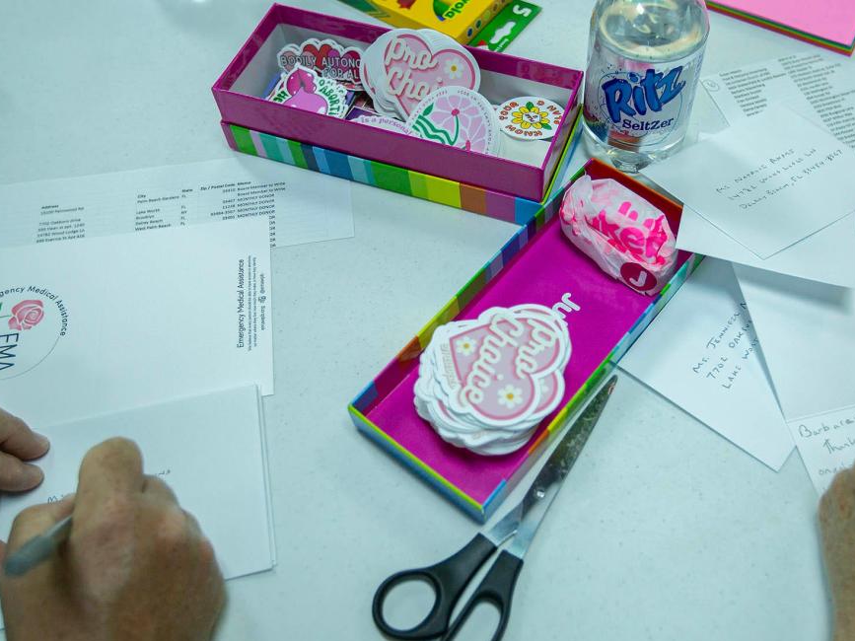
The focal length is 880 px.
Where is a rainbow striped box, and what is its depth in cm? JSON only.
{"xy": [516, 286], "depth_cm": 53.1}
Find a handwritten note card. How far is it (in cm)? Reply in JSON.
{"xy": [187, 463], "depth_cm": 48.3}
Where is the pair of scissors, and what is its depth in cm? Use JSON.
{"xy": [476, 556], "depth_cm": 44.1}
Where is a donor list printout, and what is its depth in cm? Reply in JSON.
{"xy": [144, 206], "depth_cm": 58.9}
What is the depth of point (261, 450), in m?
0.487
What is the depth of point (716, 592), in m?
0.439
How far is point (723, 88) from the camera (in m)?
0.608
